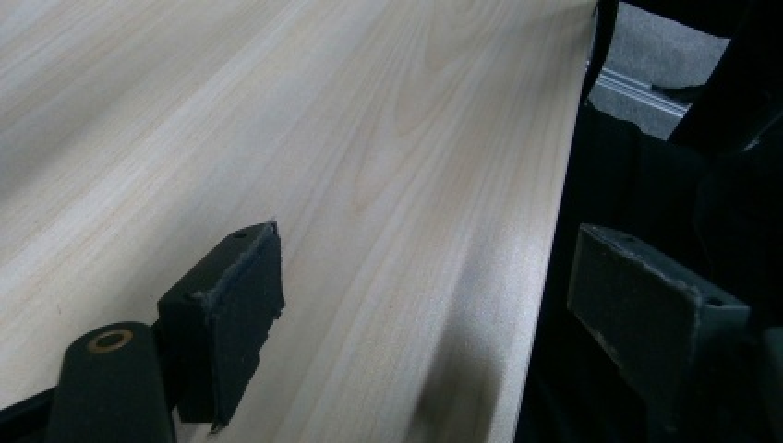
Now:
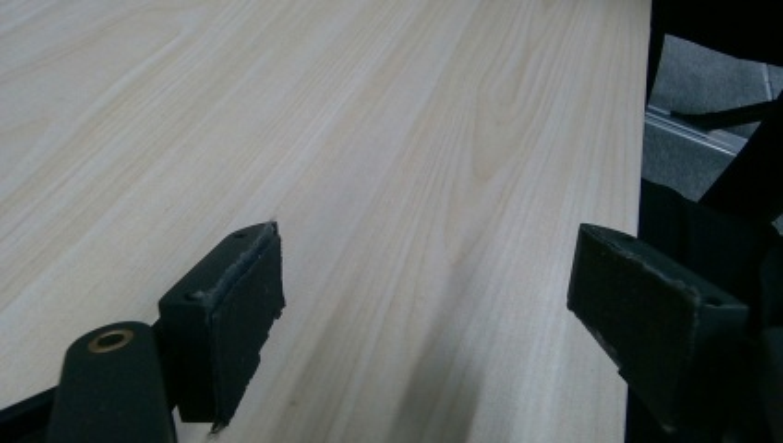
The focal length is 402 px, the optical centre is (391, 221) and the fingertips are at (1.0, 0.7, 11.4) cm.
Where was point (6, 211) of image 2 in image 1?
out of view
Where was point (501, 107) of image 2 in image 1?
[457, 13]
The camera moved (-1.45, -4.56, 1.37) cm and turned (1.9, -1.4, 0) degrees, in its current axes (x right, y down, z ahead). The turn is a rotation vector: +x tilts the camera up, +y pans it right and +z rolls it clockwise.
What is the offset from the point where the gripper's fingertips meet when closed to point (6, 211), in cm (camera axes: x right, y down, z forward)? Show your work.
Match in image 1: out of view, so can't triangulate
Depth ≈ 13.7 cm
Right of the camera ≈ -13.3 cm
Down from the camera ≈ -0.4 cm
Offset = (right, down, depth) − fingertips = (-13.3, -0.4, 13.7) − (1.0, 0.7, 11.4) = (-14.3, -1.1, 2.3) cm
Would the fingertips close on that exact spot? no
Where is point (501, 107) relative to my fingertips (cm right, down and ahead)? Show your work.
Match in image 1: (457, 13)
Lens distortion: small
Without the rotation = (457, 13) rotated by (-1.9, 1.4, 0) degrees = (466, 29)
Disparity in y = 29 − 107 = -78 px
Pixels from centre = 29 − 221 = -192 px
Depth = (focal length × move down − pixels from centre × move ahead) / disparity = (402 × (-4.56) − (-192) × 1.37) / (-78) = (-1833.12 − (-263.04)) / (-78) = -1570.08 / (-78) = 20.1 cm
Right of the camera = (x − centre x) × depth / focal length = (501 − 391) × 20.1 / 402 = 5.5 cm
Down from the camera = (y − centre y) × depth / focal length = (107 − 221) × 20.1 / 402 = -5.7 cm
Offset = (right, down, depth) − fingertips = (5.5, -5.7, 20.1) − (1.0, 0.7, 11.4) = (4.5, -6.4, 8.7) cm
Would the fingertips close on that exact spot? no
